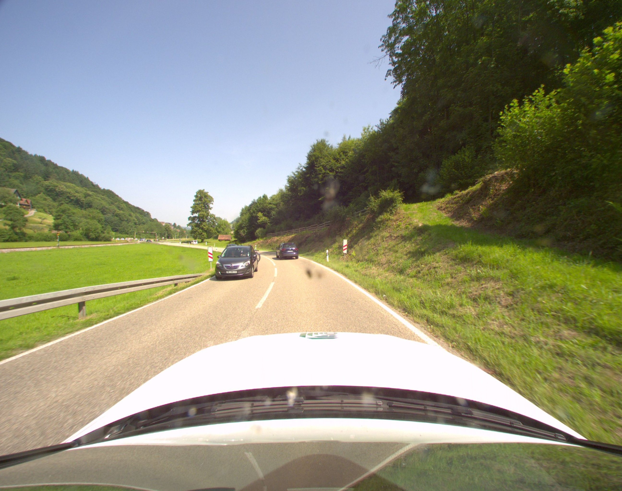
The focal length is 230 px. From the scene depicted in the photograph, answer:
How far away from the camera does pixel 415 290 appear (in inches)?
231

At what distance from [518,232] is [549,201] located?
1282 millimetres

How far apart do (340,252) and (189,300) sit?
14.3 m

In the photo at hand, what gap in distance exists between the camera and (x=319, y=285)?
8706 mm

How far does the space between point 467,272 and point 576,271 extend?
1.76 metres

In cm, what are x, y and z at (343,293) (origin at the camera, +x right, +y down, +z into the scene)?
(87, 152, 726)

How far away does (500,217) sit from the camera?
27.2 ft

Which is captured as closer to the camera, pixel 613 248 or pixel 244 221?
pixel 613 248

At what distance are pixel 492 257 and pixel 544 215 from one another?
140 inches

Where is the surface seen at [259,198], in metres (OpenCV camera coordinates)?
(-17.83, -14.27, 73.86)

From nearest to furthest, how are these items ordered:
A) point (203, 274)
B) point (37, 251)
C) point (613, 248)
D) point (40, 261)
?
point (613, 248), point (203, 274), point (40, 261), point (37, 251)

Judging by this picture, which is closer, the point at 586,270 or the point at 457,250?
the point at 586,270

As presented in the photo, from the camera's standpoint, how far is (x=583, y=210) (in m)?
6.03

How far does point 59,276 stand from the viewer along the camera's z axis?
908 inches

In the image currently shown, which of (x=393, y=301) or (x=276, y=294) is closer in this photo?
(x=393, y=301)

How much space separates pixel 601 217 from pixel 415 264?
4301 millimetres

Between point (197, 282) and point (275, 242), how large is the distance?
40.3 metres

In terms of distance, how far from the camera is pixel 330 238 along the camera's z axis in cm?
2727

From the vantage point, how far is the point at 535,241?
6341 mm

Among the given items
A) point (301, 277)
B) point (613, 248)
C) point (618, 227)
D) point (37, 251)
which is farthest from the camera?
point (37, 251)

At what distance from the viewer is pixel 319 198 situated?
51.8 metres

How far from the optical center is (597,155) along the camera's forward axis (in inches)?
240

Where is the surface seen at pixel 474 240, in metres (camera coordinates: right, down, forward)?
(4.78, -0.11, 7.01)
